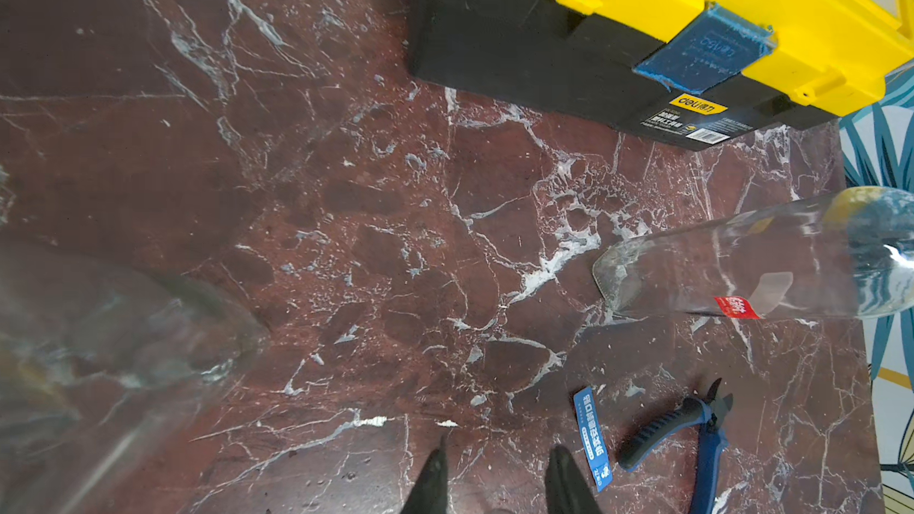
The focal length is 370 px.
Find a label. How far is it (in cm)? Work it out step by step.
Position in the image: (592, 437)
Edge pixels: (580, 391), (604, 487)
Apparent span = sqrt((604 - 580)^2 + (487 - 391)^2) = 99 px
True span ≈ 8.0 cm
Distance = focal length * true span / apparent span = 370 * 8.0 / 99 = 29.9 cm
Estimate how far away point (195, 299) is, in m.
0.21
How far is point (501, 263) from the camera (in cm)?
30.3
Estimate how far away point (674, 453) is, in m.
0.36
